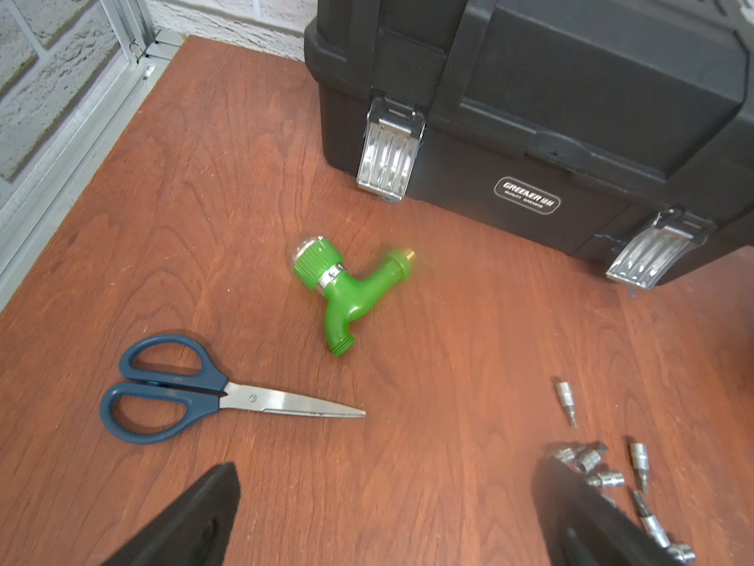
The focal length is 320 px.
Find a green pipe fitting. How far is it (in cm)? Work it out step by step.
Pixel: (353, 295)
Edges: (302, 245), (374, 303)
Size in pixels = √((374 - 302)² + (303 - 245)²) = 92 px
Physical size ≈ 7.1 cm
Depth = focal length · physical size / size in pixels = 320 · 7.1 / 92 = 24.7 cm
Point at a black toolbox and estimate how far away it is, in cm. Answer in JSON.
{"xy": [614, 128], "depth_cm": 22.7}
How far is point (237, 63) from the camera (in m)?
0.382
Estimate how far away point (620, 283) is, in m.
0.343
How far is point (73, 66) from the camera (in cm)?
34.2
